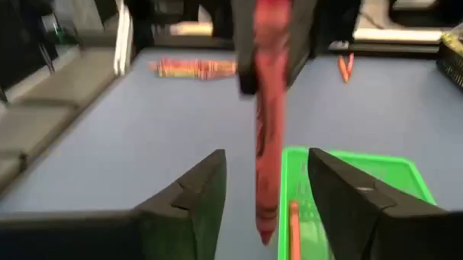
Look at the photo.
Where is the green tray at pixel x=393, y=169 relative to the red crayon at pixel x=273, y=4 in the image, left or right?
Right

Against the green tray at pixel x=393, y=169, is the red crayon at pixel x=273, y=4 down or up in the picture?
Up

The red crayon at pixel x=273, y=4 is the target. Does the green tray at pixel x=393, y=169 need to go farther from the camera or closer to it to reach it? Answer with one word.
Closer

